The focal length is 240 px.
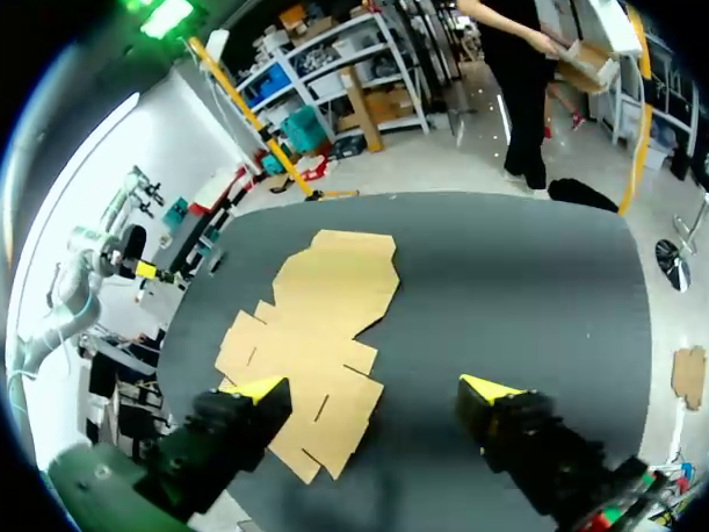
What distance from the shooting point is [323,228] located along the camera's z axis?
53.4 centimetres

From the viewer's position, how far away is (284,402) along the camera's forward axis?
0.315 ft

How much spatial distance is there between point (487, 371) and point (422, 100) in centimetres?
267.0

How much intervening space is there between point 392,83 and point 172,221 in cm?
255.0

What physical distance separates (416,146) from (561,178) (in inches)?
53.01

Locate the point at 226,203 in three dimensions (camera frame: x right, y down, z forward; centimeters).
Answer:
(-86.4, -43.0, 144.8)

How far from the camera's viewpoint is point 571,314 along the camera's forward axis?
20.9cm

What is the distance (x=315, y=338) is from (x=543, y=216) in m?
0.424

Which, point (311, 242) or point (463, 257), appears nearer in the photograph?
point (463, 257)

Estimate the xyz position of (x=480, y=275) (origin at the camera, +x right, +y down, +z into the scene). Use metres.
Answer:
(0.174, 0.011, 0.304)

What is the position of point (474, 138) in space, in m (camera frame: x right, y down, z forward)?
(1.058, -1.192, 1.814)

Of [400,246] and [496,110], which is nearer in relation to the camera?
[400,246]

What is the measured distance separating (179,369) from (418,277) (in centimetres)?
69.0

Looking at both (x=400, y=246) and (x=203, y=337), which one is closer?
(x=400, y=246)

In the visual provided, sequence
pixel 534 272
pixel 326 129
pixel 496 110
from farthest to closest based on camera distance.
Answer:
pixel 326 129
pixel 496 110
pixel 534 272

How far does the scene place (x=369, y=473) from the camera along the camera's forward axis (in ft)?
0.706

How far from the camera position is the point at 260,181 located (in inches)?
137.20

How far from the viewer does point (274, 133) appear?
10.207ft

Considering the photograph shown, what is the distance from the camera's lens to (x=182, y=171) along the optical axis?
2.515 metres

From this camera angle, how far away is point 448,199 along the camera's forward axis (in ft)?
1.366

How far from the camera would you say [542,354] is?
205mm

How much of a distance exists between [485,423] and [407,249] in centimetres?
33.7

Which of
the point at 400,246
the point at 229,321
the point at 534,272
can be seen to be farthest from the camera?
the point at 229,321
